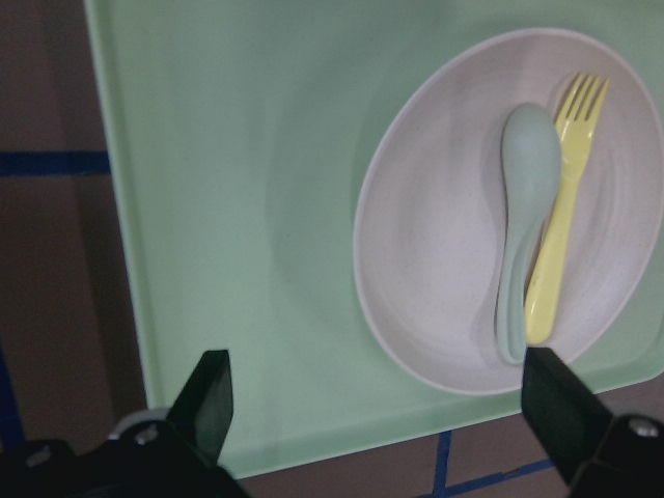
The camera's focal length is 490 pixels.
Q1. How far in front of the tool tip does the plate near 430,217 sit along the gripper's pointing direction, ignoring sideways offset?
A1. Estimated 12cm.

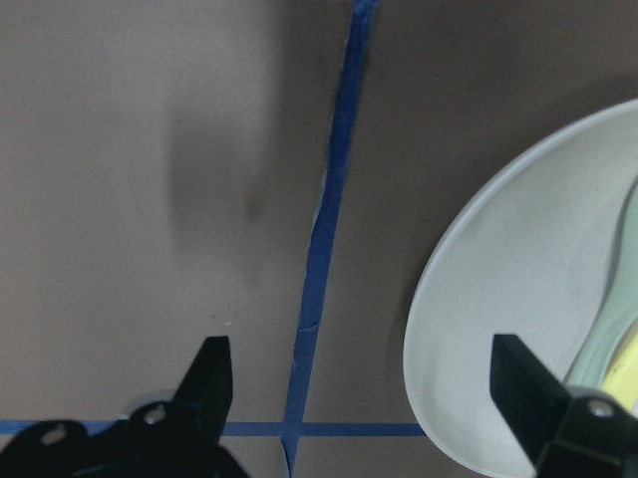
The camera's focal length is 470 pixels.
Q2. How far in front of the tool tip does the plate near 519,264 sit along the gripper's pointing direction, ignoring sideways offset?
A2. Estimated 6cm.

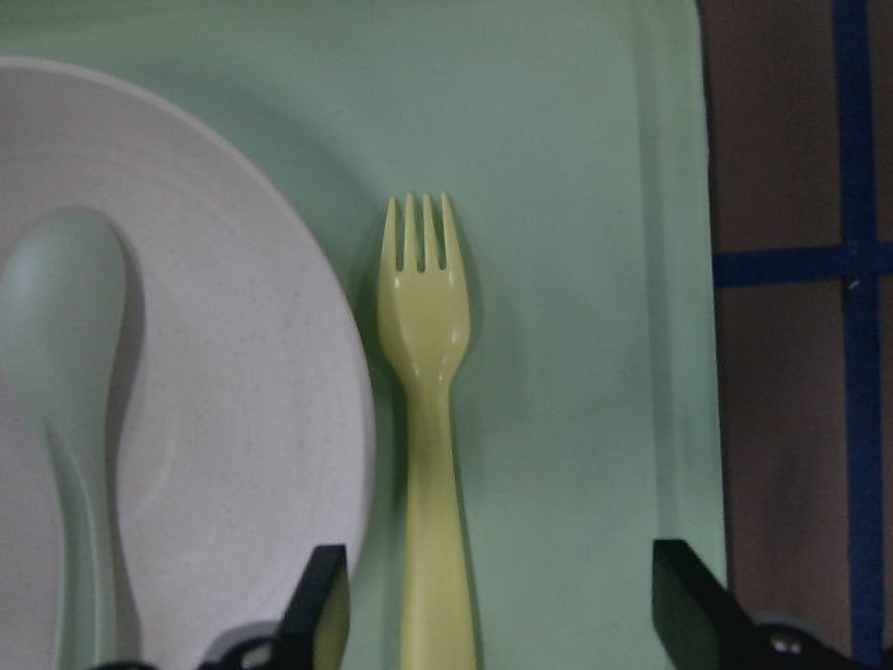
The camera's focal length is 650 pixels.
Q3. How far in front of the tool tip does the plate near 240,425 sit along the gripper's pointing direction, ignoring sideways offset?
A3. Estimated 4cm.

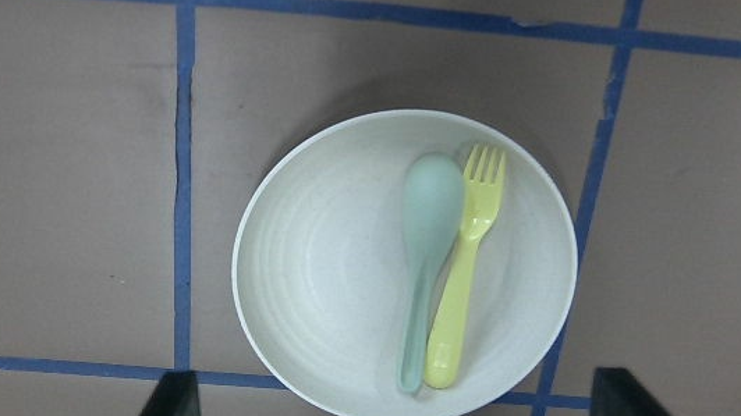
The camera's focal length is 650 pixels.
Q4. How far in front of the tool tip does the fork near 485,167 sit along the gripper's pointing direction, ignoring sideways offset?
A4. Estimated 22cm.

